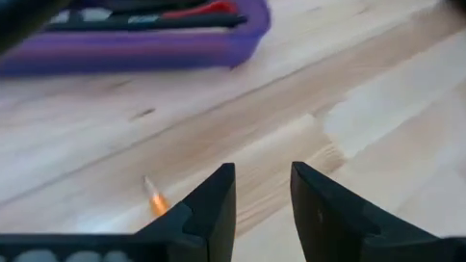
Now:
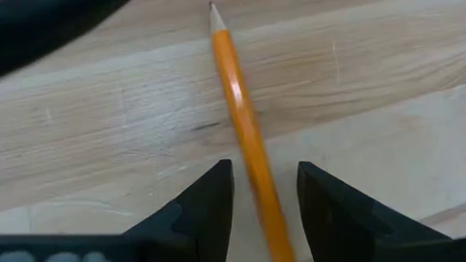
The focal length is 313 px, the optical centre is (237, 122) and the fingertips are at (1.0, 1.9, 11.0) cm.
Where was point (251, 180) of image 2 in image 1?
out of view
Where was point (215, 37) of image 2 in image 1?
[151, 199]
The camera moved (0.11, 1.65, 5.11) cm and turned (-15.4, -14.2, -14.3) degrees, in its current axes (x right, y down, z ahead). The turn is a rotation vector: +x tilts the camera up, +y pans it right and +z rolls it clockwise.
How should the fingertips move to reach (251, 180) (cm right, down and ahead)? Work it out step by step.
In image 1: out of view, so can't triangulate
Depth ≈ 9.2 cm
Right of the camera = (x - centre x) × depth / focal length = (251 - 237) × 9.2 / 313 = 0.4 cm
Down from the camera = (y - centre y) × depth / focal length = (180 - 122) × 9.2 / 313 = 1.7 cm
From the fingertips = (right, down, depth) - fingertips = (0.4, 1.7, 9.2) - (1.0, 1.9, 11.0) = (-0.6, -0.2, -1.8) cm
Would the fingertips close on that exact spot? yes
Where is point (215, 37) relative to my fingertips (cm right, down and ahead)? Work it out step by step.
In image 1: (151, 199)
Lens distortion: small
With the camera's turn undone = (151, 199) rotated by (15.4, 14.2, 14.3) degrees = (226, 100)
Disparity in y = 100 - 37 = 63 px
Pixels from centre = 100 - 122 = -22 px
Depth = (focal length × move down - pixels from centre × move ahead) / disparity = (313 × 1.65 - (-22) × 5.11) / 63 = (516.45 - (-112.42)) / 63 = 628.87 / 63 = 10.0 cm
Right of the camera = (x - centre x) × depth / focal length = (215 - 237) × 10.0 / 313 = -0.7 cm
Down from the camera = (y - centre y) × depth / focal length = (37 - 122) × 10.0 / 313 = -2.7 cm
From the fingertips = (right, down, depth) - fingertips = (-0.7, -2.7, 10.0) - (1.0, 1.9, 11.0) = (-1.7, -4.6, -1.0) cm
Would the fingertips close on that exact spot? no
